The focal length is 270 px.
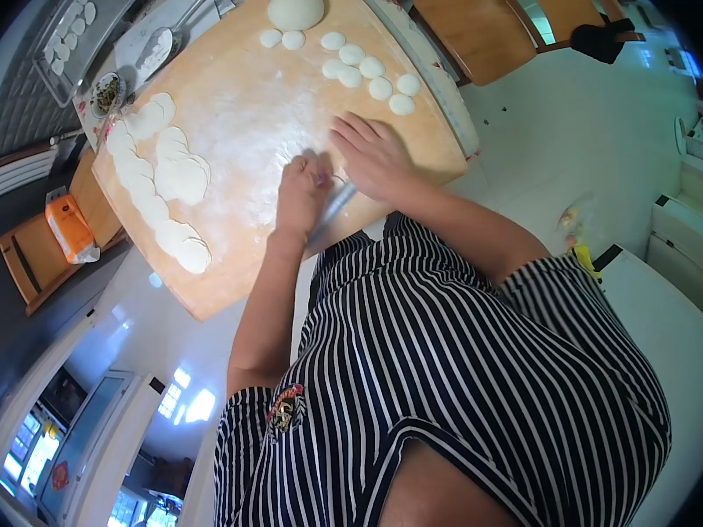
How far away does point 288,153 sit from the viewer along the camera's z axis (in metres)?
0.434

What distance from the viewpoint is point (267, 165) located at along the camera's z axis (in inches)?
17.58

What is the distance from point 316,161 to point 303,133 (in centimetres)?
7.0

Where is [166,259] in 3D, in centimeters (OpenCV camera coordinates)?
(-41.9, -1.3, 50.7)

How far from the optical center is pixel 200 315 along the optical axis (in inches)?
23.13

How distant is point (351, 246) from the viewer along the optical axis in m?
0.521

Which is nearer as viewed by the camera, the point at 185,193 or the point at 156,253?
the point at 185,193

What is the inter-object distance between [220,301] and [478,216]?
0.552m

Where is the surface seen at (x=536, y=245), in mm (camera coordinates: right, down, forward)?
(223, -24, 269)

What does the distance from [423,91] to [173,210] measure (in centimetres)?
53.9

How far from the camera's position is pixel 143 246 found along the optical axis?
50.4cm

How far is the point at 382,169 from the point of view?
1.300 ft

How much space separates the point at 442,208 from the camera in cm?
36.0

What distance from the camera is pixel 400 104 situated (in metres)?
0.399

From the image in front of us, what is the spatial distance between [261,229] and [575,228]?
1.760 m

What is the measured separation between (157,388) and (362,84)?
107.52 inches

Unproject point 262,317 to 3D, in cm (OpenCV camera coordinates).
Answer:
(-11.2, 6.8, 32.4)

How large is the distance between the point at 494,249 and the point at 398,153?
0.212 m

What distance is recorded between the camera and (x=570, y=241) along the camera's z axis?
4.452 ft
